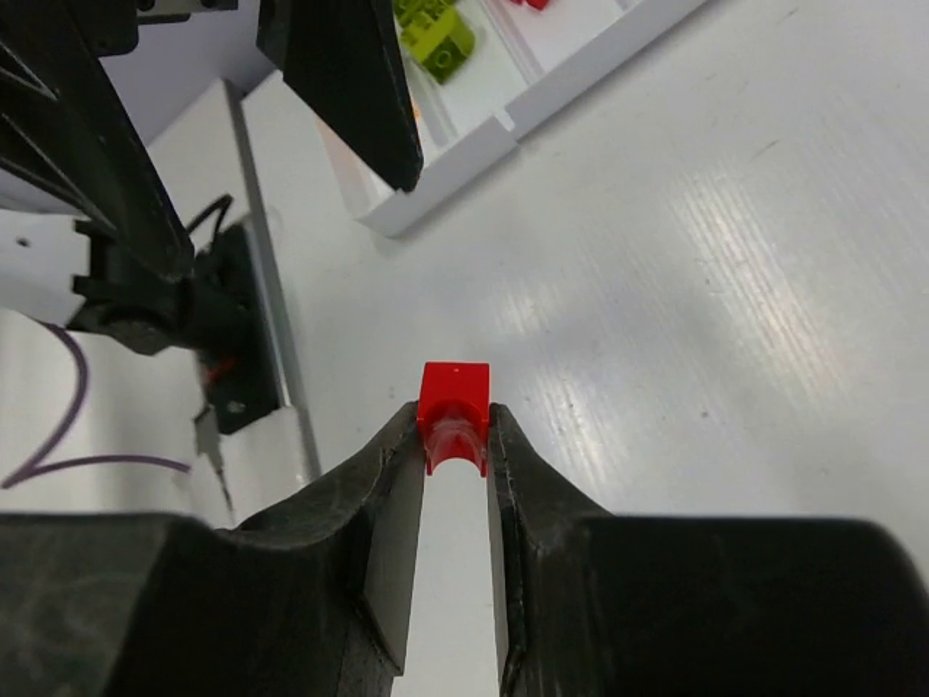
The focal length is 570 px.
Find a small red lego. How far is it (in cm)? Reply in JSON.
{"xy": [455, 414], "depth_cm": 13.1}
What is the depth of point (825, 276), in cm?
30.4
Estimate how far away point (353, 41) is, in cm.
15.4
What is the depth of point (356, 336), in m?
0.462
